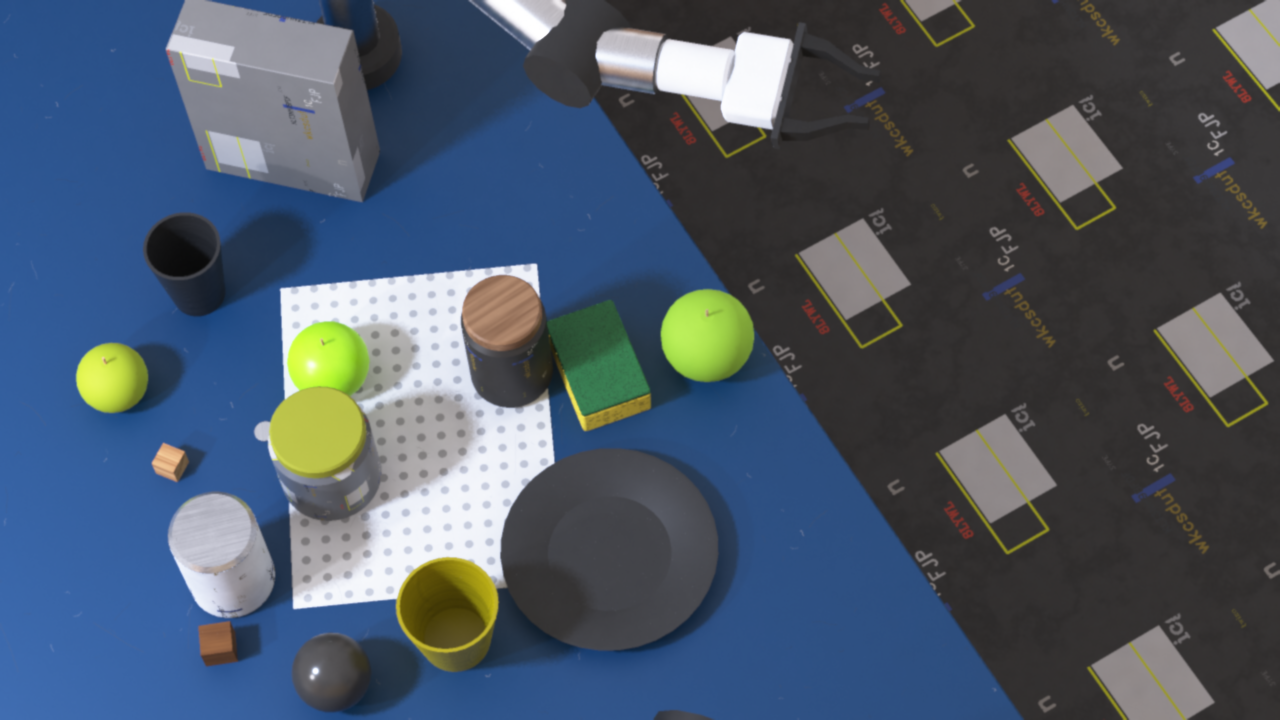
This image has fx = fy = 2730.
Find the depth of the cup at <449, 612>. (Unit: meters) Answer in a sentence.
From the viewpoint of this photo, the cup at <449, 612> is 2.35 m away.
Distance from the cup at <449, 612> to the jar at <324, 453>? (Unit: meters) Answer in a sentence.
The 3D distance between the jar at <324, 453> and the cup at <449, 612> comes to 0.18 m.
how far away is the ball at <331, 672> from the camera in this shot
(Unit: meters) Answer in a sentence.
From the lens, the ball at <331, 672> is about 2.26 m away.
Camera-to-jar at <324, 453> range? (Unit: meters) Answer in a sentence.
The z-distance from the camera to the jar at <324, 453> is 2.31 m.
